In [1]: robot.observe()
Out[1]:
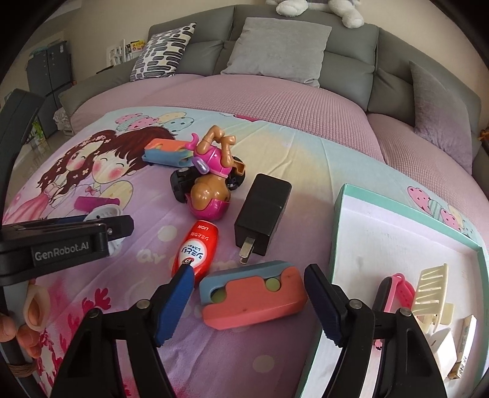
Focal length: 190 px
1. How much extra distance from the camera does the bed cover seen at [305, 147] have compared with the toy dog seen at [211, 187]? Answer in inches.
About 4.0 inches
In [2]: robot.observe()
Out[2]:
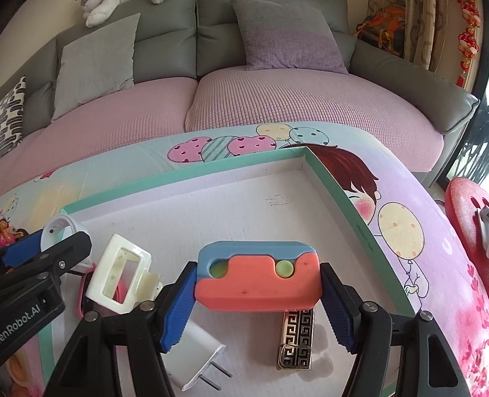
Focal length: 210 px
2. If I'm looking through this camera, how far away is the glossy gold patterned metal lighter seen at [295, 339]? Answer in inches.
About 4.0 inches
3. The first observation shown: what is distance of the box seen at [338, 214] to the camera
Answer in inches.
About 5.7 inches
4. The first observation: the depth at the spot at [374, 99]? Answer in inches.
About 22.5 inches
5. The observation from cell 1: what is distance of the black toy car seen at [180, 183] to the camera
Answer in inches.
About 6.5 inches
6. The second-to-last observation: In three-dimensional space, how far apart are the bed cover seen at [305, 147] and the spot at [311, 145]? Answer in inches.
About 0.5 inches
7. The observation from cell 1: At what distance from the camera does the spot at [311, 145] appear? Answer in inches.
About 10.0 inches
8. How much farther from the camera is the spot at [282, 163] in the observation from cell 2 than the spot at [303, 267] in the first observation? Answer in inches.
2.9 inches
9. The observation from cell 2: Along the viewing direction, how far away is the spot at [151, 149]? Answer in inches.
About 11.0 inches
